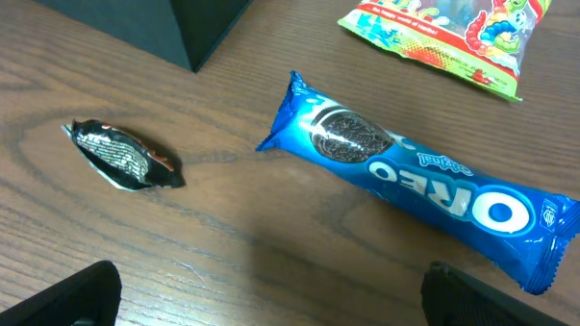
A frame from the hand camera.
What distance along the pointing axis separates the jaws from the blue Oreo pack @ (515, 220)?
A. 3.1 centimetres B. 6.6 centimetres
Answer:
B
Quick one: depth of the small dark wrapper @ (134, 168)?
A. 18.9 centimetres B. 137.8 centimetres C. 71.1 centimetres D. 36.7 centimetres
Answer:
A
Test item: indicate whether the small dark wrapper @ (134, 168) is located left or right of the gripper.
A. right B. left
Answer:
B
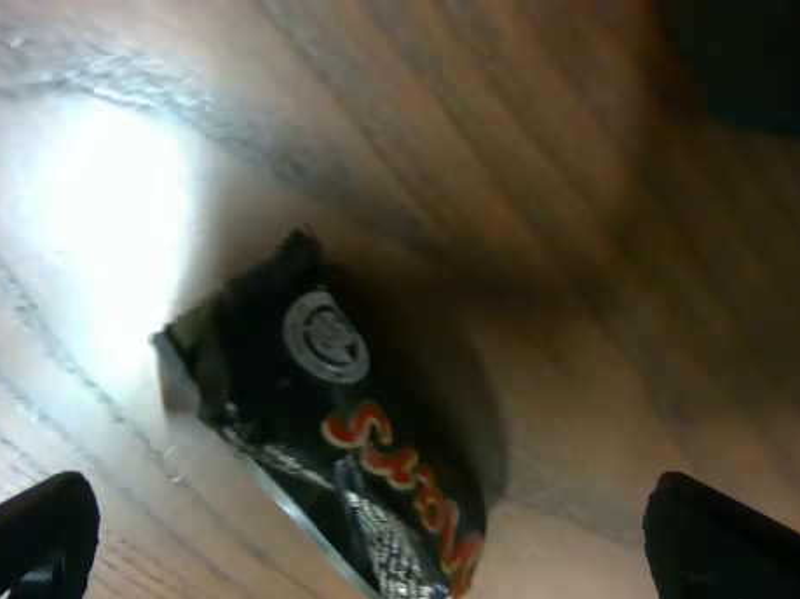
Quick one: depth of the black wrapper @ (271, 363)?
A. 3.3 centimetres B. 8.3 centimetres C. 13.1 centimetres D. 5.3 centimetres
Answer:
B
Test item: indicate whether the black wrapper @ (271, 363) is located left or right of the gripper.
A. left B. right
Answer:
A
